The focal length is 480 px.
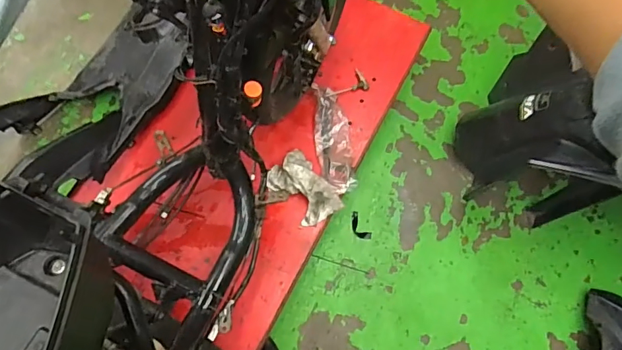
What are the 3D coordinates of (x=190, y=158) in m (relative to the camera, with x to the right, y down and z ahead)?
(-0.247, -0.034, 0.975)

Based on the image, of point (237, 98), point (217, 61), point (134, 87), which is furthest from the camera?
point (134, 87)

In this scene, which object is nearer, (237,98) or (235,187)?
(237,98)

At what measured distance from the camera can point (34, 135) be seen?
144.6 centimetres

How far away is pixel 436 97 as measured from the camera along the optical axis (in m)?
1.502

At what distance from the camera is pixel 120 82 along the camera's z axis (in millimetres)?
1353

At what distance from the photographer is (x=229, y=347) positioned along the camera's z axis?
3.550 ft

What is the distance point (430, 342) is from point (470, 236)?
0.317 metres

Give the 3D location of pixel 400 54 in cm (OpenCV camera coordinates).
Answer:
(25.9, -34.9, 137.7)

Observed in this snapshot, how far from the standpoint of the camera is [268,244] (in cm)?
116.8

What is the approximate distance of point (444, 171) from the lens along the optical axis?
1403mm

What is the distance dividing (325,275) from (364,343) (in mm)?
200

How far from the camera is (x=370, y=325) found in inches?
48.95

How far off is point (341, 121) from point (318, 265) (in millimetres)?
397

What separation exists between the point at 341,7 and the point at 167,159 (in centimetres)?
60.2

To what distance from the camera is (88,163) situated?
1136mm

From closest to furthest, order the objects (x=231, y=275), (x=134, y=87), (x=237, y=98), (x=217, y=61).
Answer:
(x=217, y=61) < (x=237, y=98) < (x=231, y=275) < (x=134, y=87)

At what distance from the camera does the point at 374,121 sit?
1.296 meters

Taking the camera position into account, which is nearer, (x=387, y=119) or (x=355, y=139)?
(x=355, y=139)

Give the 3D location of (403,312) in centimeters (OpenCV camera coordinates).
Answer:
(24.4, 36.3, 125.4)

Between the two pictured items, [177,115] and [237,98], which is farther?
[177,115]

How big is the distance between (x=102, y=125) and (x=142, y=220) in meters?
0.315

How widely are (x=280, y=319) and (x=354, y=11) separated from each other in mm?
899
